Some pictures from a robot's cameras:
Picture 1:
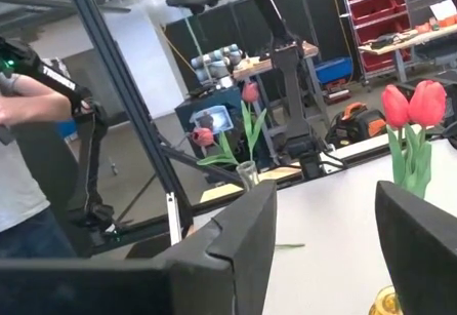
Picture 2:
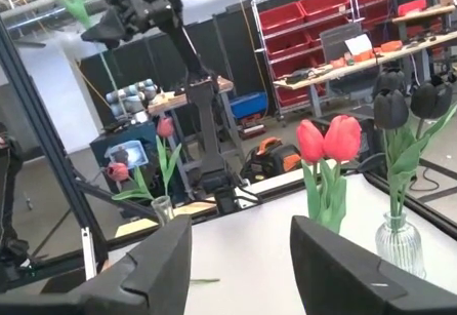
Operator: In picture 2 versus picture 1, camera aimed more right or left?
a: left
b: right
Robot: b
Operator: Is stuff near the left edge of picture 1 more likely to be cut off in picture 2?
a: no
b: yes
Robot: b
